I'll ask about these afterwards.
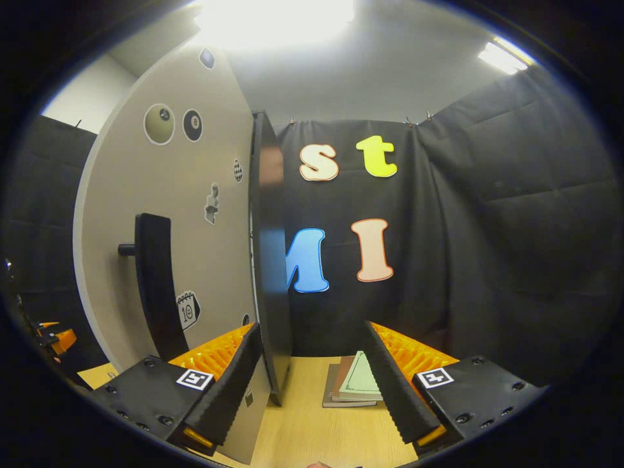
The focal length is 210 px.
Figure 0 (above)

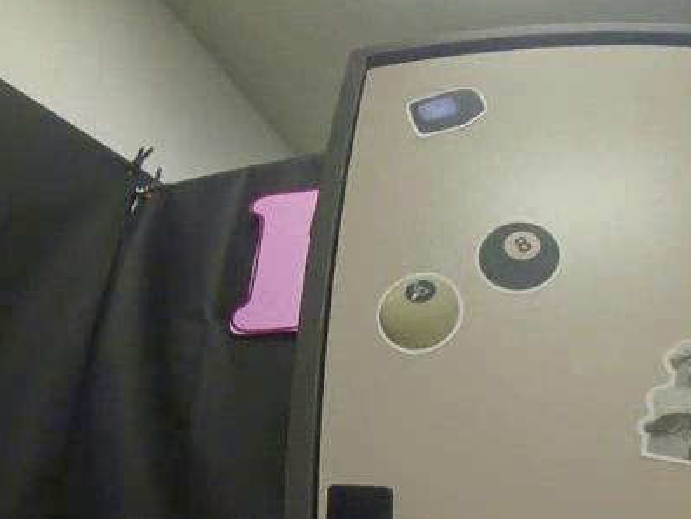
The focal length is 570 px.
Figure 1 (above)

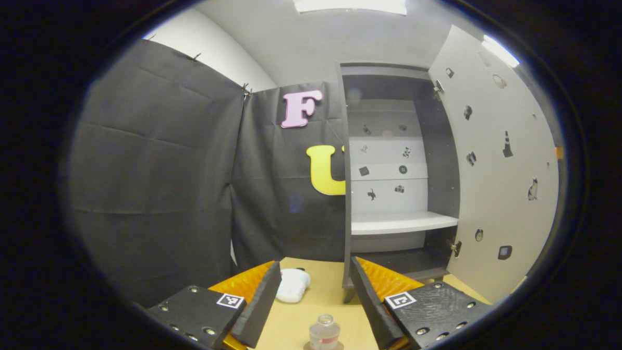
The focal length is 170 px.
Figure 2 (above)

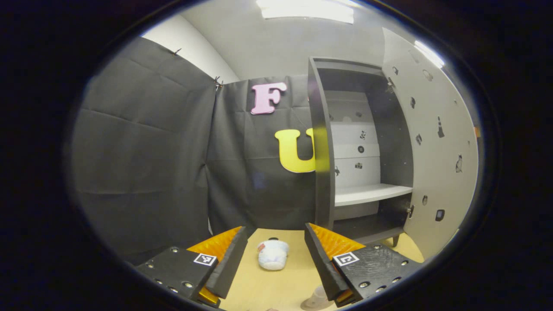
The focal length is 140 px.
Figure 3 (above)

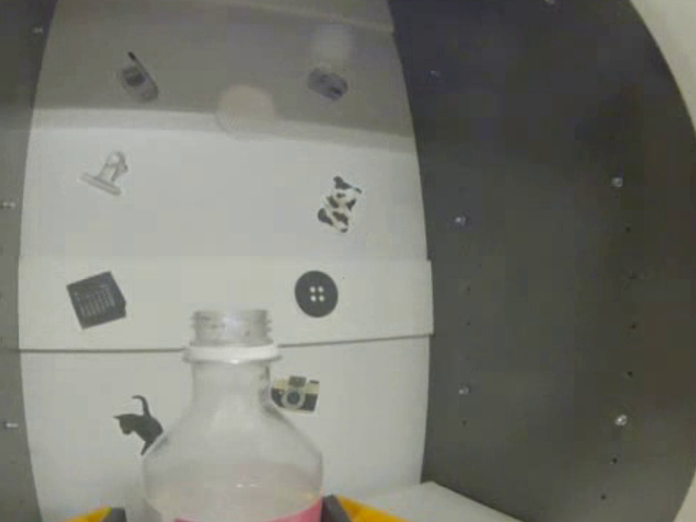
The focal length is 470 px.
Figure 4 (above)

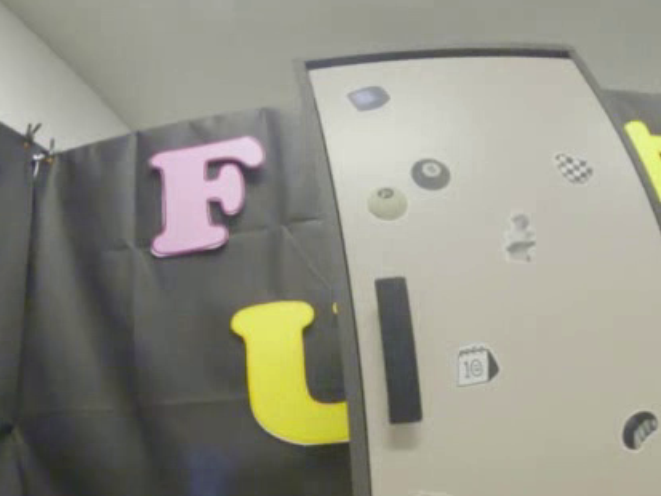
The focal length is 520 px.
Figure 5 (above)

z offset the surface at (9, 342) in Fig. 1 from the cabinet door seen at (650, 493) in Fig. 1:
32 inches
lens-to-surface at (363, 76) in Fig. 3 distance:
18 inches
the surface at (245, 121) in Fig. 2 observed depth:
46 inches
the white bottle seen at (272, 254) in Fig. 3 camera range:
17 inches
